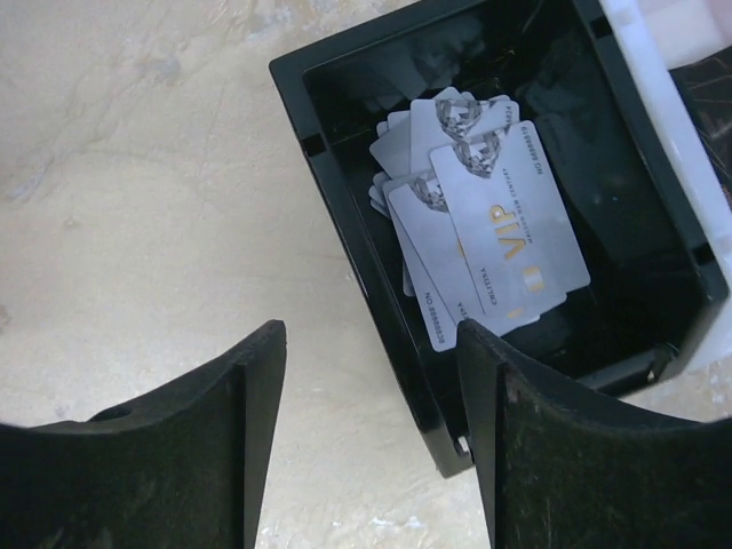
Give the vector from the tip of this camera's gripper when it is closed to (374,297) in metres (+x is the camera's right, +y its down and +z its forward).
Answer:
(0.002, -0.010, 0.007)

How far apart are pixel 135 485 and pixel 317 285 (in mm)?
175

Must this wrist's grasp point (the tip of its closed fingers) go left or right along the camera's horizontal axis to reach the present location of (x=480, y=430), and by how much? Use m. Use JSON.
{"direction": "right", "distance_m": 0.030}

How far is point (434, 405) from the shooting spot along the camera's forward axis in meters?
0.157

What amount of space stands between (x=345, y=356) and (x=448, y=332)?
5.5cm

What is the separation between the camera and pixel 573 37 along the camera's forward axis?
0.168 meters

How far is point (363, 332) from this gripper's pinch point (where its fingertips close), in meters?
0.083

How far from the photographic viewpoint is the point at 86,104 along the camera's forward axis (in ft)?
0.767

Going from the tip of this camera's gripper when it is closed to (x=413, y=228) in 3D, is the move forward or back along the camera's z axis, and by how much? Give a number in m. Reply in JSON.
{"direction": "forward", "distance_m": 0.068}

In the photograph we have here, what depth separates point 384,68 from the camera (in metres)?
0.179

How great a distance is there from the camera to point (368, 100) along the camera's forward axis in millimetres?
200

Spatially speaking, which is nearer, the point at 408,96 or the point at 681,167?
the point at 681,167

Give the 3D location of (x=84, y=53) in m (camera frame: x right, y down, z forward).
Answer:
(-0.154, -0.121, 0.235)

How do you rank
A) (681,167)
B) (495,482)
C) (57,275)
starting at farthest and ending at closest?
(57,275), (681,167), (495,482)

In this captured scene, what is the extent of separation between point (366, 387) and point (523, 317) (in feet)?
0.280

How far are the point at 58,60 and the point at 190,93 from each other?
72 millimetres

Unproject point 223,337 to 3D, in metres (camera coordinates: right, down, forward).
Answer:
(-0.077, 0.029, 0.230)

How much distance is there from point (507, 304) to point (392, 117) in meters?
0.108

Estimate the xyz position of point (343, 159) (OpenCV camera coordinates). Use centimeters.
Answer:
(-1.5, -6.2, 23.2)

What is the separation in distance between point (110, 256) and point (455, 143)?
0.608 feet

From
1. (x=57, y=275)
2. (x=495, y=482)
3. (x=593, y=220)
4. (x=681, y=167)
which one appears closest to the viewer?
(x=495, y=482)

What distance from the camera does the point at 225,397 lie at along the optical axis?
0.302 feet

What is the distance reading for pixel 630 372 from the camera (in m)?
0.190

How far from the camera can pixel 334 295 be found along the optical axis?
0.232 m

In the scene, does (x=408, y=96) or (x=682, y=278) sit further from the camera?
(x=408, y=96)

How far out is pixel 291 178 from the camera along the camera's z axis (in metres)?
0.234
